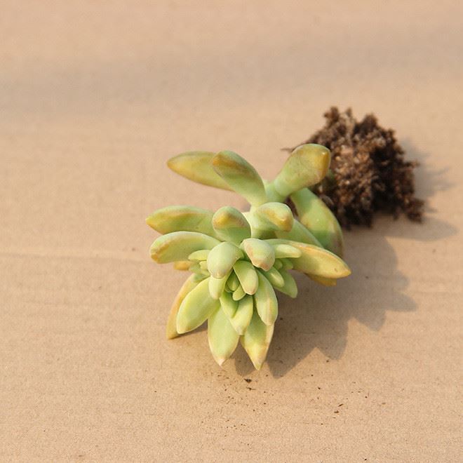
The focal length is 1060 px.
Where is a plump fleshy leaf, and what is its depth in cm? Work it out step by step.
Pixel: (317, 261)
Opposite edges: (266, 240), (349, 274)
Size in pixels = √((349 - 266)² + (274 - 240)²) = 90 px
Physical size ≈ 2.6 cm
Depth = focal length × physical size / size in pixels = 1060 × 2.6 / 90 = 30.6 cm
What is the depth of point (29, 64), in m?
0.435
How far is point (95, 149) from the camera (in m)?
0.395
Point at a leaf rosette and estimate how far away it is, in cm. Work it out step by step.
Pixel: (245, 247)
Opposite edges: (170, 338), (306, 144)
Size in pixels = √((306 - 170)² + (338 - 144)²) = 237 px
Physical size ≈ 6.8 cm
Depth = focal length × physical size / size in pixels = 1060 × 6.8 / 237 = 30.4 cm
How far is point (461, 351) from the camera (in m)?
0.319
